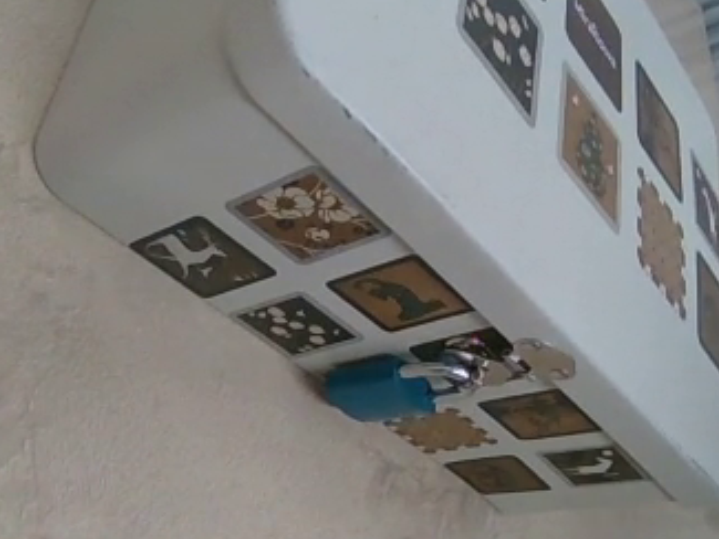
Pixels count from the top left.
[request] Which is the more distant of the surface at (368, 188) and the padlock near (381, 389)?
(A) the padlock near (381, 389) (B) the surface at (368, 188)
[reply] (A) the padlock near (381, 389)
[request] please estimate depth for the surface at (133, 102)
(A) 4.9 centimeters (B) 18.2 centimeters (C) 9.4 centimeters
[reply] (B) 18.2 centimeters
[request] How far from the padlock near (381, 389) is the surface at (408, 237)?
(A) 6.9 centimeters (B) 20.8 centimeters (C) 11.9 centimeters
[reply] (A) 6.9 centimeters
